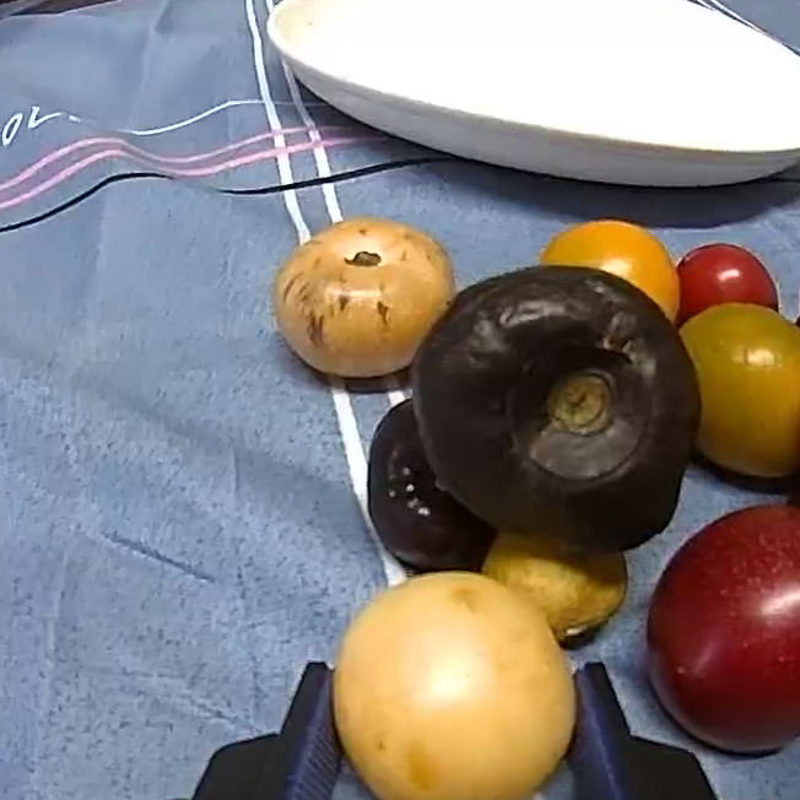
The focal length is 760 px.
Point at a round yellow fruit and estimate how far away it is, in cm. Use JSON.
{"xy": [454, 688], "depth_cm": 10.0}
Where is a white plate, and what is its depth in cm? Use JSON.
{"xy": [529, 69], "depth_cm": 31.2}
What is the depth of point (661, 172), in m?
0.22
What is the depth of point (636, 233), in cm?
17.7
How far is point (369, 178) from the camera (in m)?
0.24
